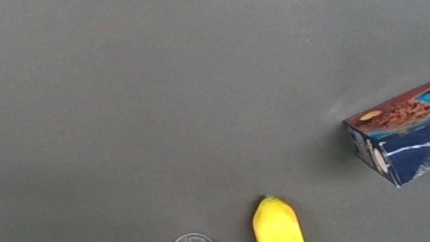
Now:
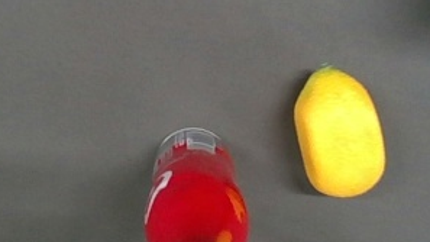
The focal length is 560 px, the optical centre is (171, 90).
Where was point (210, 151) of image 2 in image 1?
out of view
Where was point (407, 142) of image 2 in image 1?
[326, 235]
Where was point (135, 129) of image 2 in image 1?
[157, 236]
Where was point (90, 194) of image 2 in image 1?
out of view
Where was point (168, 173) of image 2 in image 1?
out of view
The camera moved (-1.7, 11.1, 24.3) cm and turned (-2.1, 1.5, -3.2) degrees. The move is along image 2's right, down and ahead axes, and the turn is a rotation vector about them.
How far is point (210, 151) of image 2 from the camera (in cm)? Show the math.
In image 1: out of view, so can't triangulate
Depth: about 33.5 cm
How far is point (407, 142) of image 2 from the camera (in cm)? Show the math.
In image 1: (326, 235)
Lens distortion: small
With the camera's turn undone = (326, 235) rotated by (2.1, -1.5, 3.2) degrees = (301, 220)
Disparity in x = 301 - 407 = -106 px
Pixels from centre = 301 - 171 = 130 px
Depth = (focal length * move right - pixels from centre * move ahead) / disparity = (560 * (-1.7) - 130 * 24.3) / (-106) = (-952 - 3159) / (-106) = -4111 / (-106) = 38.8 cm
